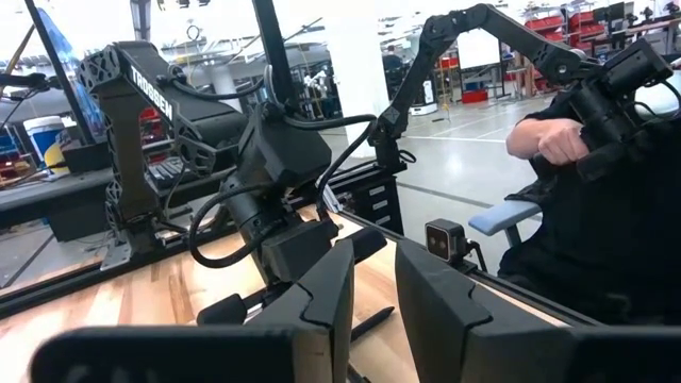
How far into the scene is the spot at pixel column 276, row 287, counting from the camera?
1. 172 mm 2. 60 mm 3. 293 mm 4. 102 mm
3
How far does the spot at pixel column 388, row 200 sit from the spot at pixel column 265, row 28?
1. 456 mm 2. 289 mm
1
Which one is more in the foreground, the spot at pixel column 388, row 200 or the spot at pixel column 255, row 210?
1. the spot at pixel column 388, row 200 2. the spot at pixel column 255, row 210
2
Out of the spot at pixel column 435, row 262 and the spot at pixel column 477, row 45, which is closer in?
1. the spot at pixel column 435, row 262 2. the spot at pixel column 477, row 45
1
